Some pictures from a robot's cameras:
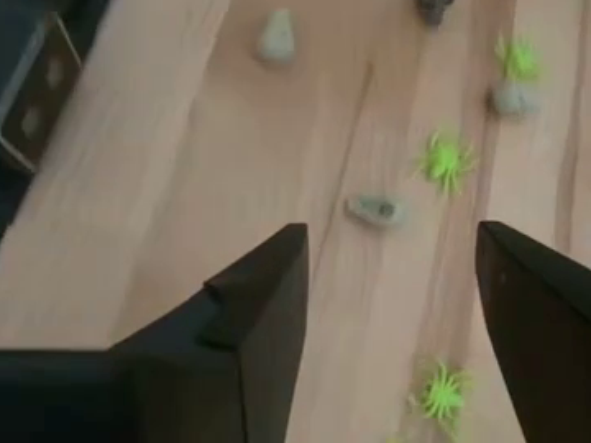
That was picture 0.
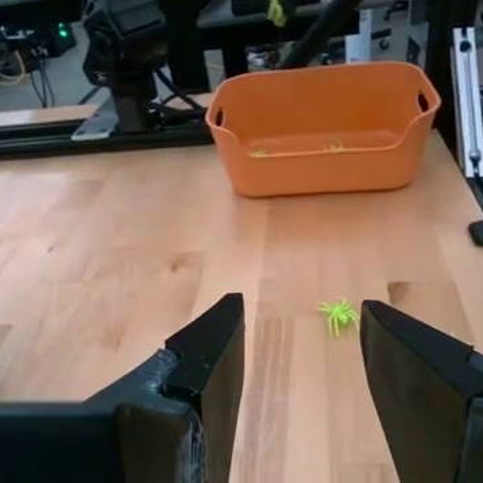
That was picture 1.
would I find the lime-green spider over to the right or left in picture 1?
Right

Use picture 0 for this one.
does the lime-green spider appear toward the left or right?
Right

